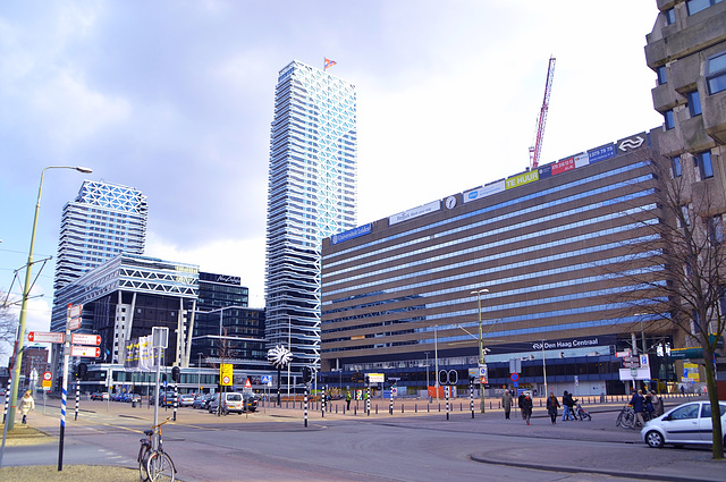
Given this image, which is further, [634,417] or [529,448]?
[634,417]

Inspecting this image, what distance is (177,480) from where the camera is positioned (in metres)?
11.8

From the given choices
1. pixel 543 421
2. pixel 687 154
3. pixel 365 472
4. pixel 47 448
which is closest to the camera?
pixel 365 472

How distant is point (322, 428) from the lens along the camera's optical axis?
3053 centimetres

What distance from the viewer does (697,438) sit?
58.2 feet

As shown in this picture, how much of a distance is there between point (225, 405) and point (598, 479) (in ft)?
125

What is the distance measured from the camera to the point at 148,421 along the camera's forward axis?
36500 mm

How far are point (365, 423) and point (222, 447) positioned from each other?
1712 centimetres

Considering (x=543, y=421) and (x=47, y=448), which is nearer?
(x=47, y=448)

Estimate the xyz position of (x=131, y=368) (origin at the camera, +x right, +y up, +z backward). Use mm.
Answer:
(-32972, -18058, -77188)

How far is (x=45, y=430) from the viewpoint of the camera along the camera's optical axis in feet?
88.5

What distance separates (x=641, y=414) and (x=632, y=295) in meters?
8.37

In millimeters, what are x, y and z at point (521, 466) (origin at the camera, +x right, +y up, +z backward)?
(4380, -6248, -15031)

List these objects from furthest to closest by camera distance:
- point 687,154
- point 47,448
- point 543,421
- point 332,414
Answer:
point 332,414
point 543,421
point 687,154
point 47,448

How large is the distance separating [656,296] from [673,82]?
12.2 metres

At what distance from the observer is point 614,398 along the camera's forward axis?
78.9m

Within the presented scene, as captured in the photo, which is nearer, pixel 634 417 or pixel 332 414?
pixel 634 417

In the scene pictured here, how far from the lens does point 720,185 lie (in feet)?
82.7

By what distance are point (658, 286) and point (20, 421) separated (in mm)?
35340

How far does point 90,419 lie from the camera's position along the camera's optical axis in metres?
39.2

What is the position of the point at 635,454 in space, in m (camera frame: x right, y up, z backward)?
(8.47, -6.62, -16.86)

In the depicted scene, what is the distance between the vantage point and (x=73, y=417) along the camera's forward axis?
1604 inches

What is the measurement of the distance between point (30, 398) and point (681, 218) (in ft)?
119
